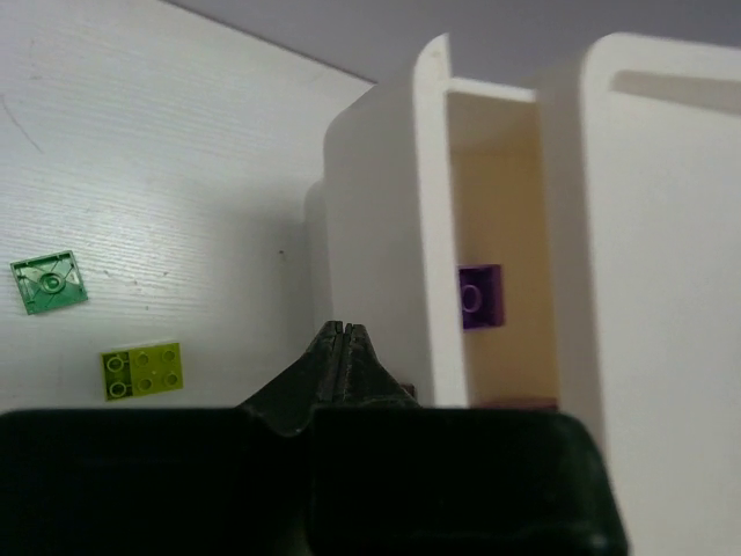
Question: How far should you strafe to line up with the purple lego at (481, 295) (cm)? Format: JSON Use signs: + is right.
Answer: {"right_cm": 6.2}

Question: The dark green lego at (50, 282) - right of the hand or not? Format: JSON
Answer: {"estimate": false}

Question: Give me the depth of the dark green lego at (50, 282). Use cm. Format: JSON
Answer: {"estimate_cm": 28.6}

